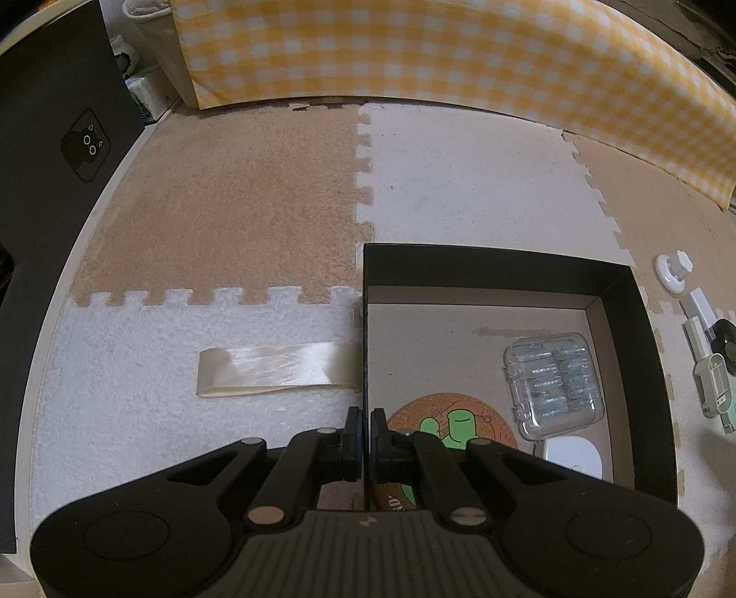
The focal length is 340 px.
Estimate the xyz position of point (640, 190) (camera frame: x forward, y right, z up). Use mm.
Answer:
(343, 394, 210)

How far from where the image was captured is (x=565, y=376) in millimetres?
218

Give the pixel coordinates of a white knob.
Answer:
(676,269)

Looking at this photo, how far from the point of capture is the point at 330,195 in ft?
0.98

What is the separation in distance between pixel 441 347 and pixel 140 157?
1.424ft

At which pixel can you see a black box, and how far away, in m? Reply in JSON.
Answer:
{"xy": [639, 322], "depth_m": 0.188}

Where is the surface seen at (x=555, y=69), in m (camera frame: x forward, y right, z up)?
(0.276, 0.231, 0.326)

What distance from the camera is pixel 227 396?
0.727 feet

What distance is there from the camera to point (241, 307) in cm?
25.0

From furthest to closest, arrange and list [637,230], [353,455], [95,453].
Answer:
[637,230]
[95,453]
[353,455]

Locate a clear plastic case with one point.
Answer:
(554,384)

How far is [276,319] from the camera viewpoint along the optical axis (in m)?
0.25

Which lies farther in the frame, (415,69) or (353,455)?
(415,69)

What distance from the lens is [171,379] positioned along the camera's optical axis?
0.735 feet

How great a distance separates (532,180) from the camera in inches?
12.74

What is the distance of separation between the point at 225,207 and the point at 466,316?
0.24m

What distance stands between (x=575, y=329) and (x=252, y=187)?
322mm

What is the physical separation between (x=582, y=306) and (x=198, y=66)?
0.49 meters

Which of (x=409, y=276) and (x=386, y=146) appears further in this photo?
(x=386, y=146)

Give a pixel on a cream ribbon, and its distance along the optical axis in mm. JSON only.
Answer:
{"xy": [276, 370], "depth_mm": 225}

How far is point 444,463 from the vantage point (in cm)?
8.3
